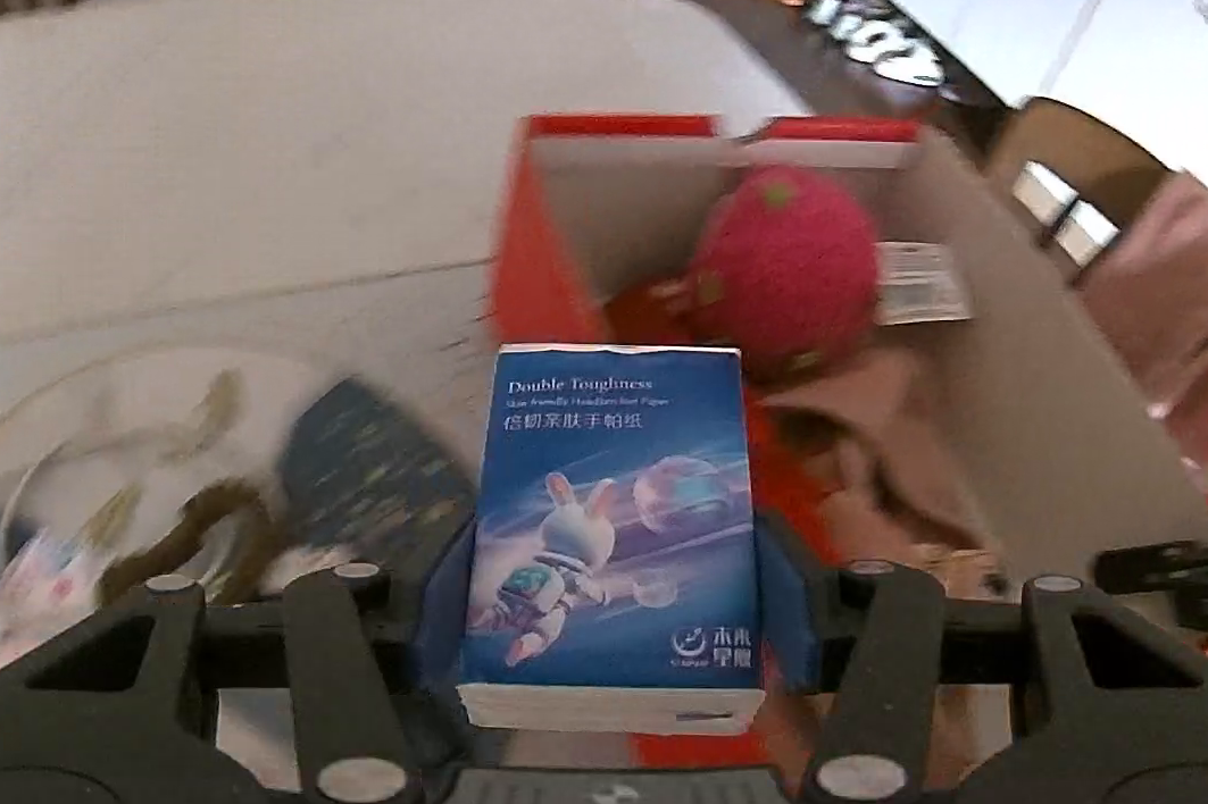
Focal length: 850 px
Prompt: Measured side to side, is the box at x=611, y=612 larger than 4 in? True or false?
Response: False.

Prompt: Depth reading at the box at x=611, y=612?
Response: ~4.8 in.

